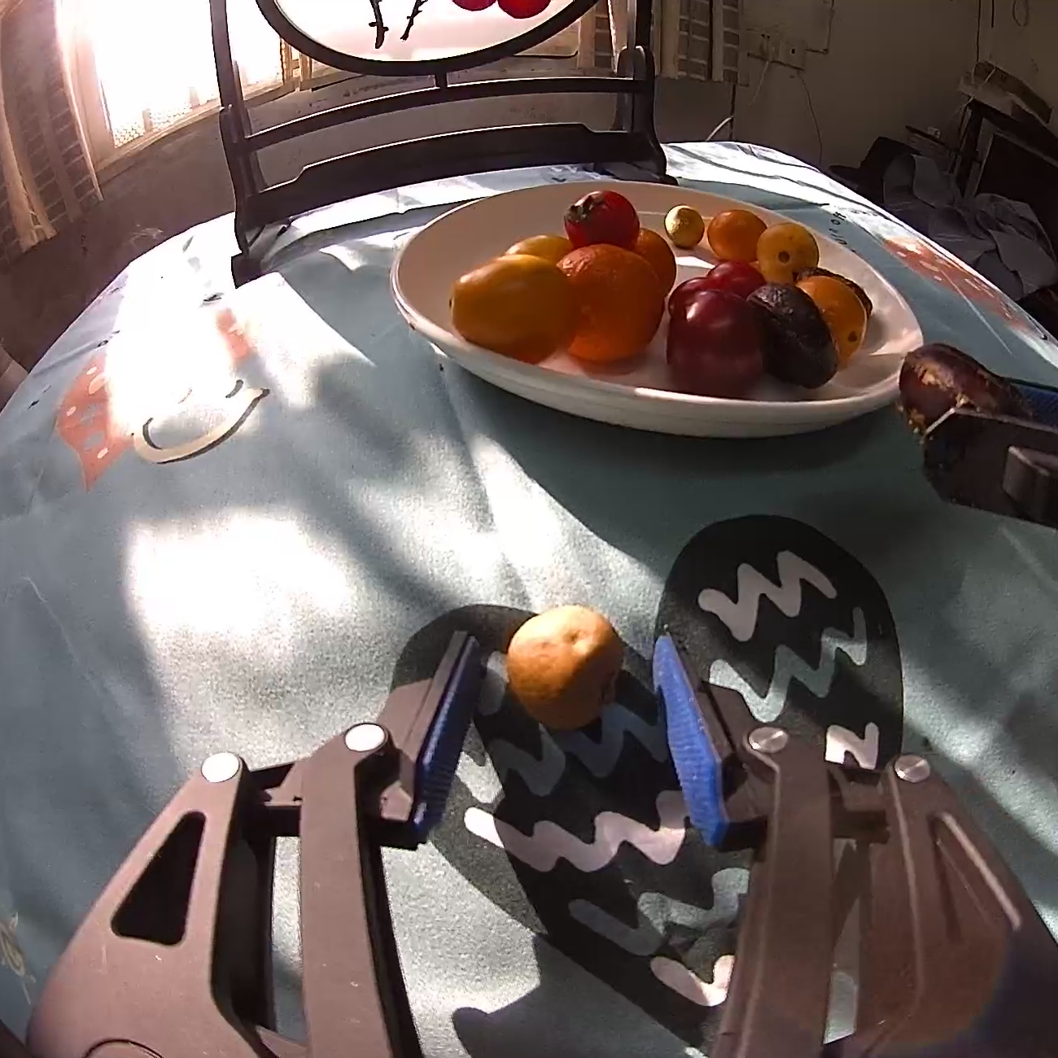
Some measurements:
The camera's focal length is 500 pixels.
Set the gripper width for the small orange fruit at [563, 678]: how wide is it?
2.7 centimetres
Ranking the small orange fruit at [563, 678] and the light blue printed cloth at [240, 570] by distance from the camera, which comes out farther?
the light blue printed cloth
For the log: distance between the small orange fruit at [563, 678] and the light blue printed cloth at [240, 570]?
11.2 centimetres
